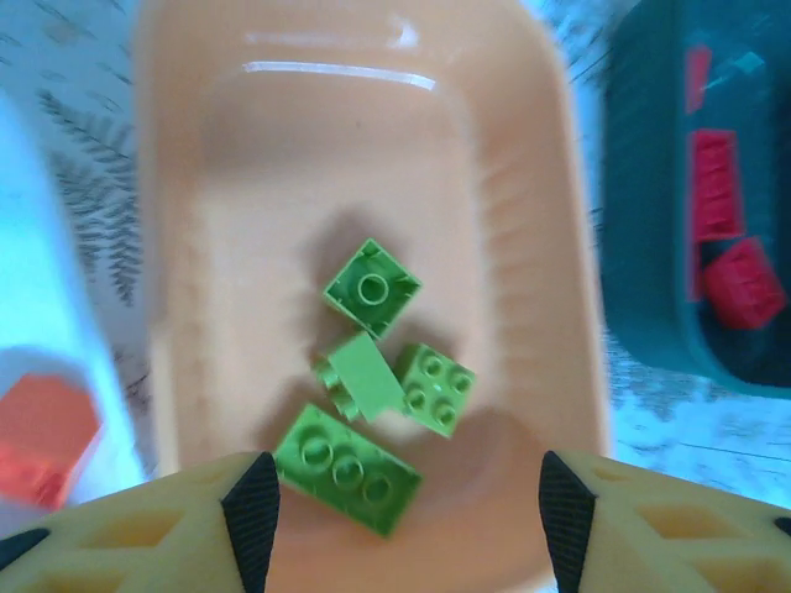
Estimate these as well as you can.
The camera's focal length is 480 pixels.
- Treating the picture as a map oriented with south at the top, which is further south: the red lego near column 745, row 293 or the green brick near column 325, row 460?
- the red lego
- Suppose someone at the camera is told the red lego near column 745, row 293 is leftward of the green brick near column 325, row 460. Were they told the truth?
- no
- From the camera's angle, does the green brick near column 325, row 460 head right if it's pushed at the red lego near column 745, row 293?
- yes
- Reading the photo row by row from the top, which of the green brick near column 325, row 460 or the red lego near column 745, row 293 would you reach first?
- the red lego
